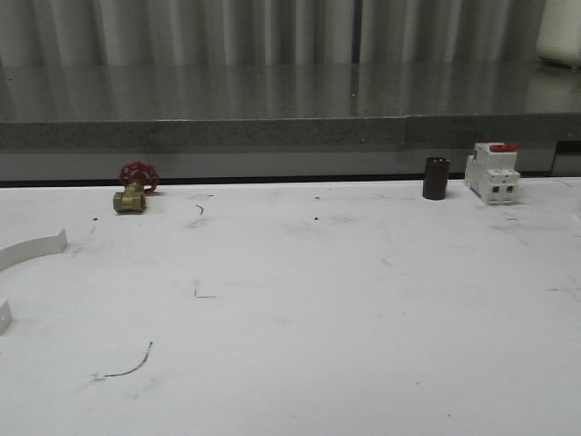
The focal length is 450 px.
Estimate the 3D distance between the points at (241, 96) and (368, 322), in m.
1.001
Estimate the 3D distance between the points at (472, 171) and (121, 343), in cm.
48.7
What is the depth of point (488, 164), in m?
0.569
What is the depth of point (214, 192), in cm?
63.3
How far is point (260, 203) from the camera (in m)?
0.597
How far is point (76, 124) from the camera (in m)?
0.624
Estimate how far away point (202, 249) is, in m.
0.484
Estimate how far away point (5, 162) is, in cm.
65.5
